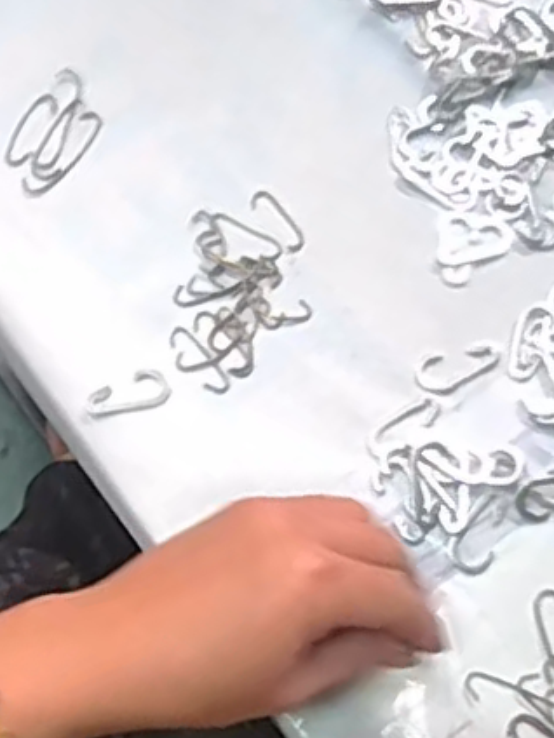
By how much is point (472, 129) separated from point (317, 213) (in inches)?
3.28

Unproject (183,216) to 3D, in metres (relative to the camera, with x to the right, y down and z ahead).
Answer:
(-0.044, -0.069, 0.469)

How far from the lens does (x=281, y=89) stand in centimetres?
49.9

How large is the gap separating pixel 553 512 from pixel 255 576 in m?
0.167

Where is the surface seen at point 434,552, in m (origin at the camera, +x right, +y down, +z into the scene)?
(0.064, 0.076, 0.409)

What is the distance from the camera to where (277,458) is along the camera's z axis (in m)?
0.424

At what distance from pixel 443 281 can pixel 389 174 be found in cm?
5.9

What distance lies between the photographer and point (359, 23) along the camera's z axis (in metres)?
0.514

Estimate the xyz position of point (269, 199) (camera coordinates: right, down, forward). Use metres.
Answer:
(-0.005, -0.077, 0.477)

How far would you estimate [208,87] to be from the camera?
1.628ft

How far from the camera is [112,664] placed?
298 millimetres

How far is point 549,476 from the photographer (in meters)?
0.423

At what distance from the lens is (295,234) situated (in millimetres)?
471

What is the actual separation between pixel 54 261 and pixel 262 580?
0.216 m

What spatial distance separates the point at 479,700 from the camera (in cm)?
38.9

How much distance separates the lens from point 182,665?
0.976 ft
